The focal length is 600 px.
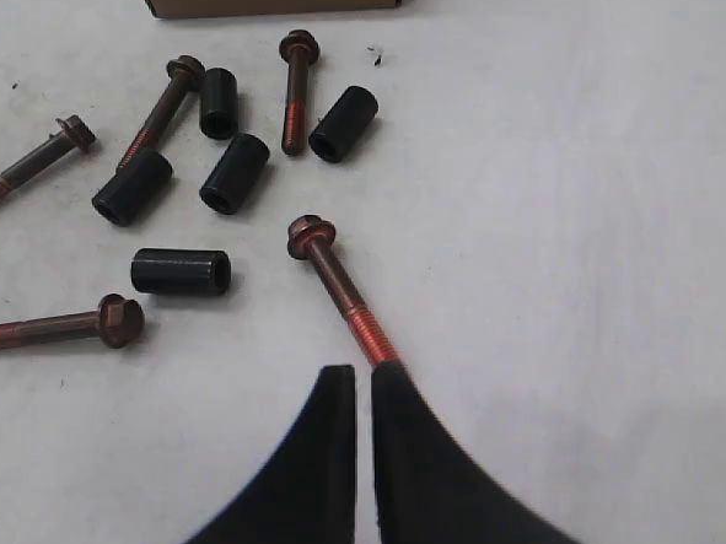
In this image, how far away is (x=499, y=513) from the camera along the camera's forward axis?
0.074 meters

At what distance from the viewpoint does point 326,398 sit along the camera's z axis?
0.106m

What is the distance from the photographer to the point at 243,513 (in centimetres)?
7.6

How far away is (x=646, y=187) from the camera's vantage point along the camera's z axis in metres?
0.244

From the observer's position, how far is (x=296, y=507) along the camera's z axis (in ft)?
0.253

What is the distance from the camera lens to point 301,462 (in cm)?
8.7

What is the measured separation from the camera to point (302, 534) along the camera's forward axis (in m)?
0.071

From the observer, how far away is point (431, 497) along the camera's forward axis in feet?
0.257

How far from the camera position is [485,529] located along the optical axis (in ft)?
0.234
